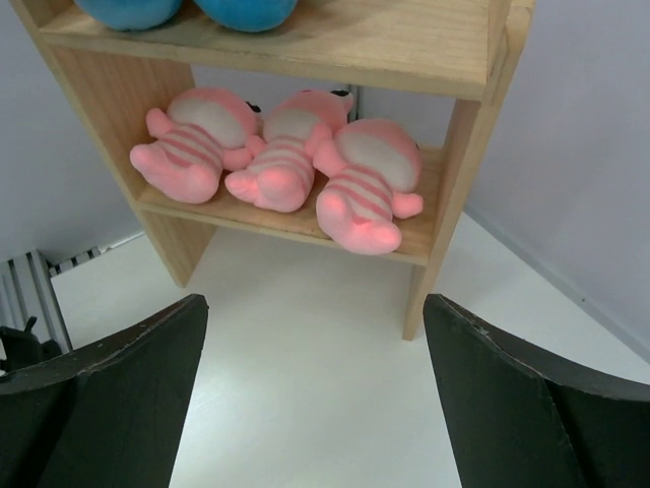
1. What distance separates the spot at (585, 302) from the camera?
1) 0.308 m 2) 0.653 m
2
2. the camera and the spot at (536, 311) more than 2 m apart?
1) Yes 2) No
2
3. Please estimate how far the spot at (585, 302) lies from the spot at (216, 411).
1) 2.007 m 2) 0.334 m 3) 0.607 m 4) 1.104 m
3
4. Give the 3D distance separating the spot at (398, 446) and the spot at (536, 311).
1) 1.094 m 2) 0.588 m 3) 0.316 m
3
